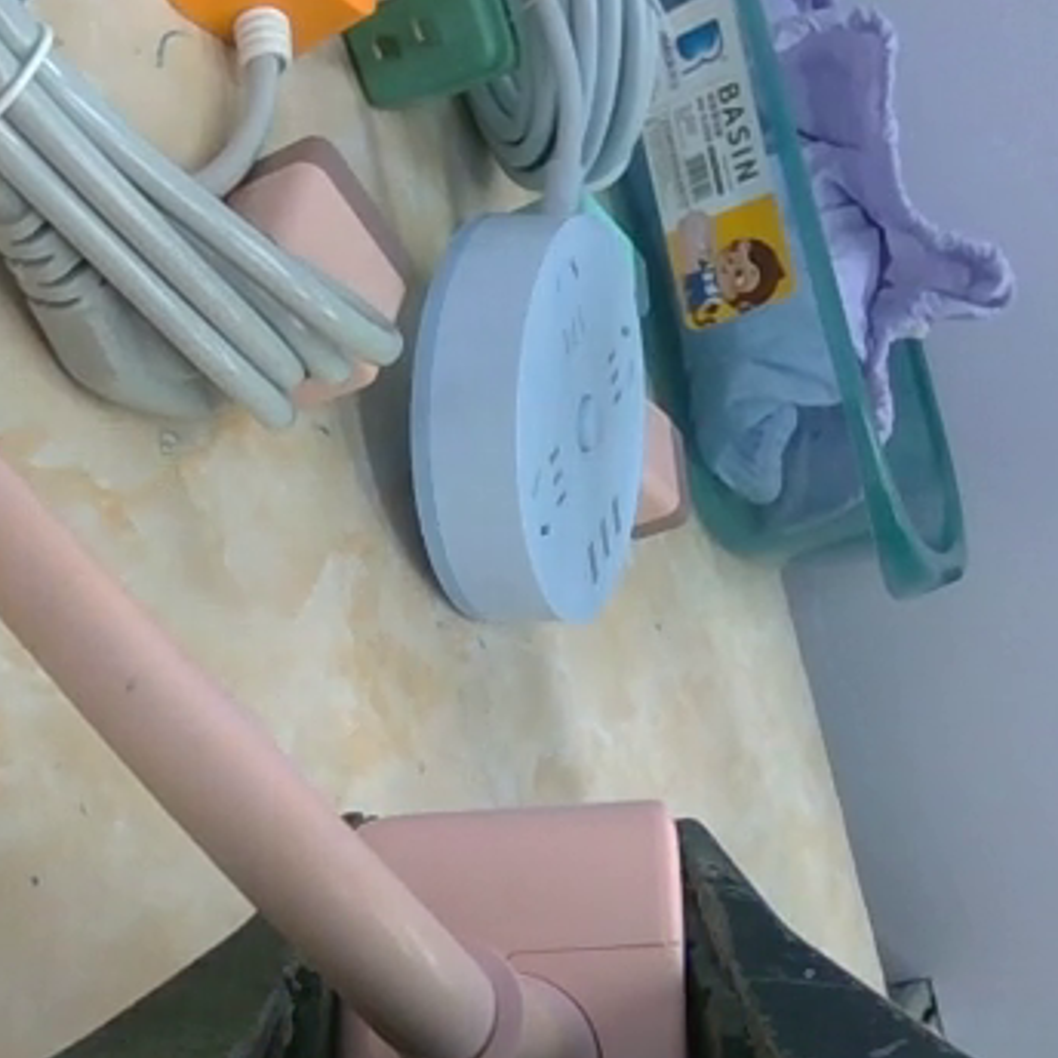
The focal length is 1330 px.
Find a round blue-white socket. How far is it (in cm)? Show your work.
Pixel: (527, 342)
Edges: (529, 213), (529, 619)
Apparent size = 619 − 213 = 406 px
Real size ≈ 10.1 cm
Distance = focal length × real size / apparent size = 1330 × 10.1 / 406 = 33.1 cm
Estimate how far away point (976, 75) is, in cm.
70.3
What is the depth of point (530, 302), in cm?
31.3
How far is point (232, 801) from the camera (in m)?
0.080
